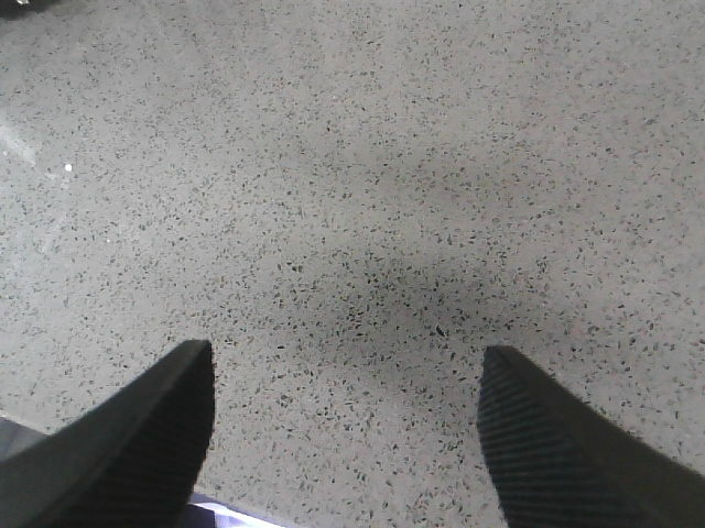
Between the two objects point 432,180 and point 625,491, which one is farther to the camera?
point 432,180

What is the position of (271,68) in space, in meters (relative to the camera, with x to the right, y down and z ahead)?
(-0.051, -0.121, 0.359)

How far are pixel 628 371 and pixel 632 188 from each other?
0.098 m

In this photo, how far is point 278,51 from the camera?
1.196 feet

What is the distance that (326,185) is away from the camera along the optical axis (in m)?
0.317

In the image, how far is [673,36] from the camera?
0.321 metres

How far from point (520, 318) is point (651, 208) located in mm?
91

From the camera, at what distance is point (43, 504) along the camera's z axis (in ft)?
0.185

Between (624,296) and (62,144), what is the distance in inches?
13.69

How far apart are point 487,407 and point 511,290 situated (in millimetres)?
169

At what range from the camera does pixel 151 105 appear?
362 mm

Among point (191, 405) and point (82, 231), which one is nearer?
point (191, 405)

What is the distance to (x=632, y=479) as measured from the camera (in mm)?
69

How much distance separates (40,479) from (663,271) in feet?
0.913

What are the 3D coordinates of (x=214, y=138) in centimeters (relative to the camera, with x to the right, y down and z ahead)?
(-8.5, -7.1, 34.3)

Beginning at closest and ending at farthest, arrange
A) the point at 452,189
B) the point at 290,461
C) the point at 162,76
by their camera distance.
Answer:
1. the point at 290,461
2. the point at 452,189
3. the point at 162,76

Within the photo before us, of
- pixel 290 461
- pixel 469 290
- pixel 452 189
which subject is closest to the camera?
pixel 290 461

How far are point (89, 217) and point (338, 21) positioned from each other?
204 millimetres

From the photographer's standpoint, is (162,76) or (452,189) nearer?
(452,189)

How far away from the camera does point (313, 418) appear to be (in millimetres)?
262

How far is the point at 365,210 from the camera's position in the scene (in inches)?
12.05

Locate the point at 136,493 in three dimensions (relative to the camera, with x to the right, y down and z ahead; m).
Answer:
(-0.029, 0.033, 0.074)

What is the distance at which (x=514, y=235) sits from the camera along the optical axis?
28.6 centimetres
